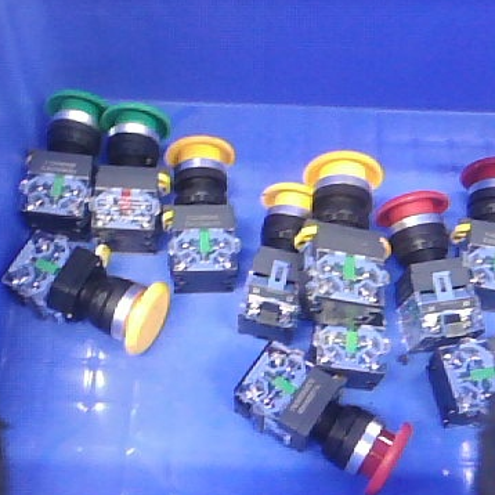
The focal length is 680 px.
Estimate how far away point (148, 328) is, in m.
0.334
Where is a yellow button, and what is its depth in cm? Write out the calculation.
Pixel: (145, 318)
Edge pixels: (129, 353), (164, 282)
Apparent span = sqrt((164 - 129)^2 + (353 - 282)^2) = 79 px
Real span ≈ 3.8 cm
Distance = focal length * real span / apparent span = 680 * 3.8 / 79 = 32.7 cm
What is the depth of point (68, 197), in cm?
35.0
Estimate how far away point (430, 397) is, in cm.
34.1
